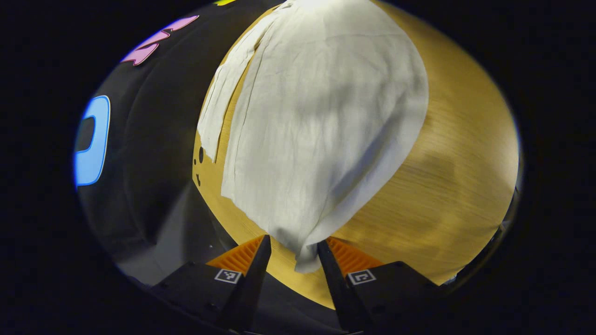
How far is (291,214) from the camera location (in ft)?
0.499

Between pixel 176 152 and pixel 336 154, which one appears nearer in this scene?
pixel 336 154

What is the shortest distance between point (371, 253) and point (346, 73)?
0.182 meters

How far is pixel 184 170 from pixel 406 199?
0.668 metres

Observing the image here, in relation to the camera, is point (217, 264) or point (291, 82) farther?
point (291, 82)

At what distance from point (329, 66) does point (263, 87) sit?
11.0 centimetres

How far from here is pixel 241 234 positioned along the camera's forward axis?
248 millimetres

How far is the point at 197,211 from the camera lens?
1.654 feet

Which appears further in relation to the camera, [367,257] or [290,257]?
[290,257]

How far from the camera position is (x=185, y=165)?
1.561ft

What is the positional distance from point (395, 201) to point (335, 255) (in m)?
0.063

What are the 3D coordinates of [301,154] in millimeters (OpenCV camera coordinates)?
(3, -17, 143)

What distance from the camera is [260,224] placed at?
194 mm

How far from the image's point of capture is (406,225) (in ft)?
0.272

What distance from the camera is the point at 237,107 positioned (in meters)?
0.229

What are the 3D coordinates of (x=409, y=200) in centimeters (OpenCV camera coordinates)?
(8.0, 2.5, 8.3)

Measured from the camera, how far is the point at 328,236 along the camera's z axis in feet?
0.386

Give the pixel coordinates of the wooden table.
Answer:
(456,186)
